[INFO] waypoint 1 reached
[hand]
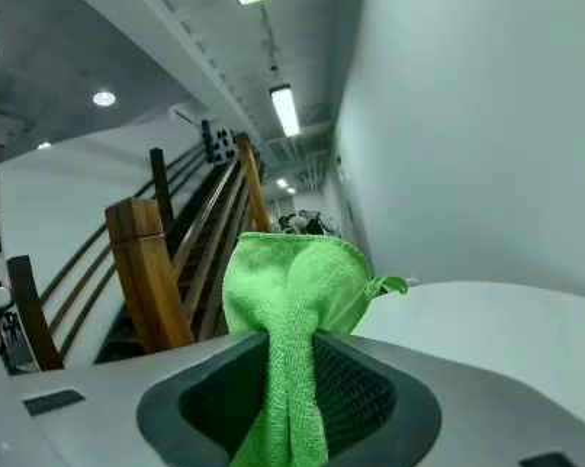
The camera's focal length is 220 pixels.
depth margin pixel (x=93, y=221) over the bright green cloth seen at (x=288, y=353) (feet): 6
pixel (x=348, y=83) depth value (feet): 6
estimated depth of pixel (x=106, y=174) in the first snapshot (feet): 7
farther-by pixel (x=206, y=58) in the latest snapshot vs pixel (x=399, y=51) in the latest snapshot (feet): 2
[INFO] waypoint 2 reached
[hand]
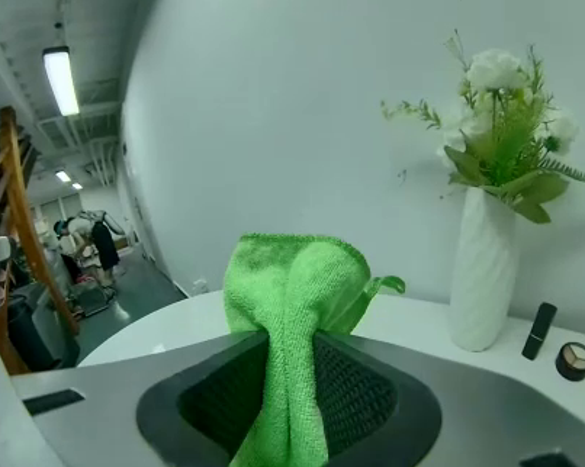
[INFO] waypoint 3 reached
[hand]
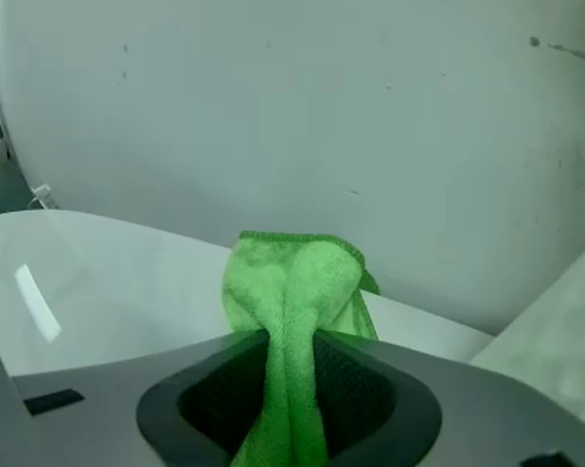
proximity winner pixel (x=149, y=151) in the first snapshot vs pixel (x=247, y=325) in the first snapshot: pixel (x=247, y=325) in the first snapshot
